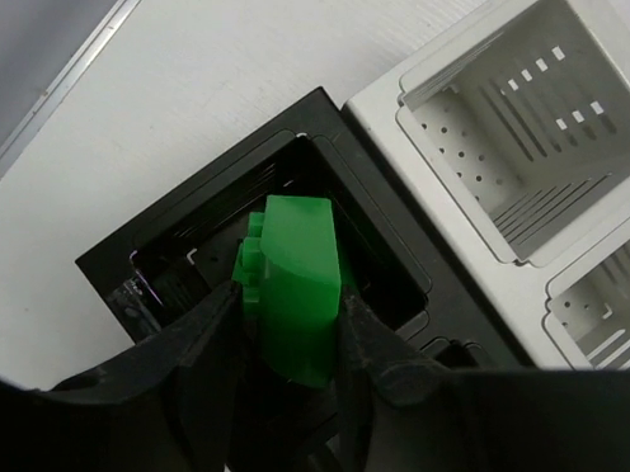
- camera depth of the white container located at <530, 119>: 0.25 metres
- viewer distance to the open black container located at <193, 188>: 0.17 metres
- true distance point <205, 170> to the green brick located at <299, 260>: 0.06 metres
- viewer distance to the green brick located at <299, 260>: 0.13 metres
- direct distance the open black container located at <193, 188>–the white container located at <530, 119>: 0.17 metres
